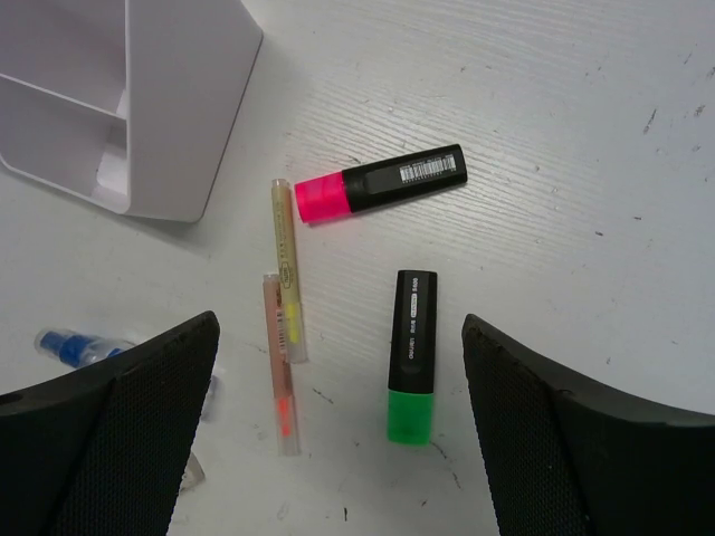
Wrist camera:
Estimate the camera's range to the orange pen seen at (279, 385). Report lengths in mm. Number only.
286
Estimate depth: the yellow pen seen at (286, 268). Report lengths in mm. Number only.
283
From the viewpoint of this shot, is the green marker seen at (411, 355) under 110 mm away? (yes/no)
No.
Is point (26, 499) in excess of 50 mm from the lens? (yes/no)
Yes.
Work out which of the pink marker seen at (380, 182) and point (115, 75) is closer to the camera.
pink marker seen at (380, 182)
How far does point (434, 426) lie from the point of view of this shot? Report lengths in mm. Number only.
272
